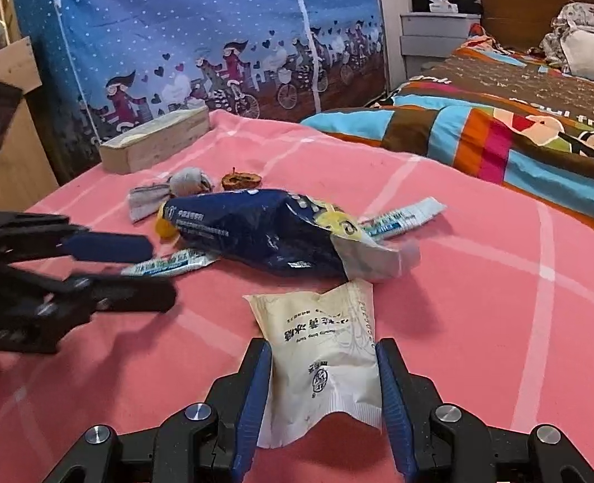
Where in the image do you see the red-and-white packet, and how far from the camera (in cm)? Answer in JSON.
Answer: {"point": null, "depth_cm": null}
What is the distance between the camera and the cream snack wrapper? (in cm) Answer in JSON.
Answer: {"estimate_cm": 10}
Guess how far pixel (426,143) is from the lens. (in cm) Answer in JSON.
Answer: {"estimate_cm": 47}
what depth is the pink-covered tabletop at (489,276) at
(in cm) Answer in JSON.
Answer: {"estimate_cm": 14}
